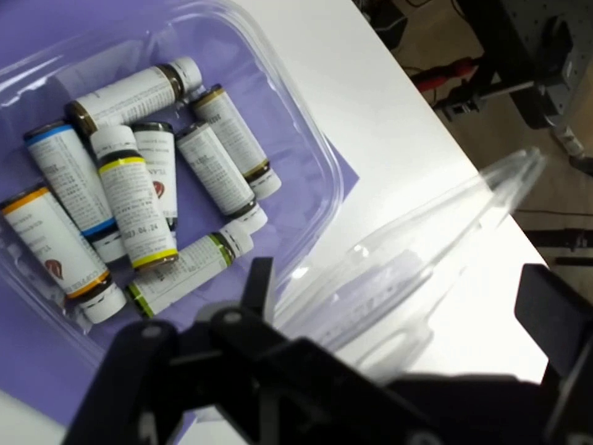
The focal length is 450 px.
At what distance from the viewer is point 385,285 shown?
1.280 ft

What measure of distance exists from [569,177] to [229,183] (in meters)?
2.309

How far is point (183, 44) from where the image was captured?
0.982 ft

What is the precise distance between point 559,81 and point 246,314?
19.16 inches

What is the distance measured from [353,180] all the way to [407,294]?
11.7 cm

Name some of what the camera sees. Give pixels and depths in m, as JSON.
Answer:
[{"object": "lid", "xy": [398, 279], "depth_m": 0.399}]

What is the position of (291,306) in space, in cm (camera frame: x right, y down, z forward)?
(-0.3, 6.3, 33.8)

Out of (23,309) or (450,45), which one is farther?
(450,45)

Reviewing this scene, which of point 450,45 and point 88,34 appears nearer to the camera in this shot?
point 88,34

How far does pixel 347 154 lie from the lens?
0.374m

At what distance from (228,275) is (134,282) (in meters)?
0.066

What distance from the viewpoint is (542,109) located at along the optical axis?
50.3 centimetres

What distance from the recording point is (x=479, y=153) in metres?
1.763

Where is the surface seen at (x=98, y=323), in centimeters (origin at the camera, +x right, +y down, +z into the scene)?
(-11.3, 5.8, 26.3)

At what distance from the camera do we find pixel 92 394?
89mm

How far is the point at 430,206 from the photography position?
0.428 metres

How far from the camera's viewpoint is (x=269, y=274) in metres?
0.142

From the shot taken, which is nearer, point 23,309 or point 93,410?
point 93,410
